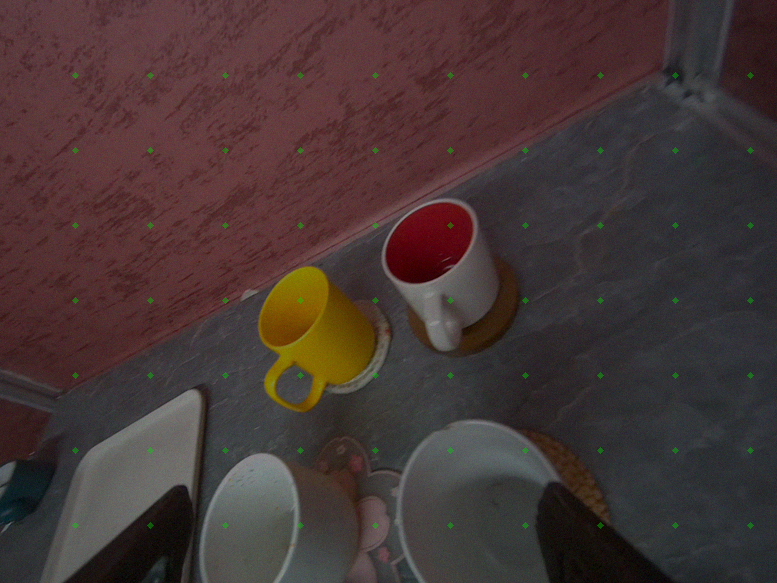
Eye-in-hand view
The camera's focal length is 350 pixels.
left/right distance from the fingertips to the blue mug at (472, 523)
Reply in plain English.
Maybe 80 mm to the right.
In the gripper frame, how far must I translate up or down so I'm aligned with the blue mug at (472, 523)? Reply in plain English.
Should be 146 mm down.
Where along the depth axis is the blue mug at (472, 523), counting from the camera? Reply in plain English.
241 mm from the camera.
